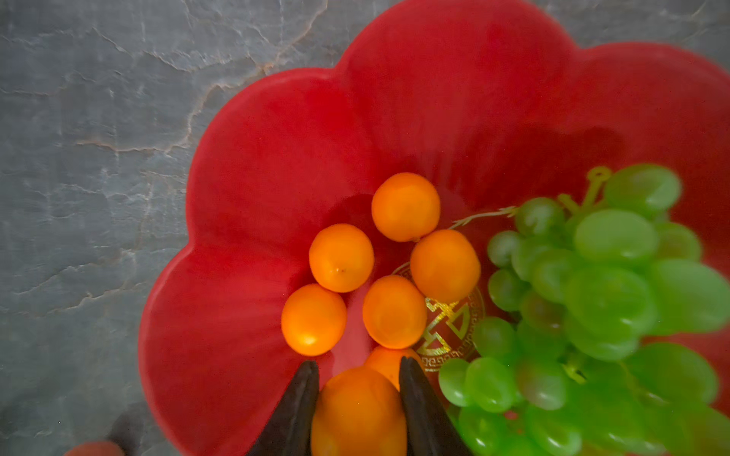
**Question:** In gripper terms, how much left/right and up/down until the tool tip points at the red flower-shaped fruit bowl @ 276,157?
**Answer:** Left 4 centimeters / up 6 centimeters

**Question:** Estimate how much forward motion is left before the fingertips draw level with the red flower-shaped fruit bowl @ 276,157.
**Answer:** 6 centimeters

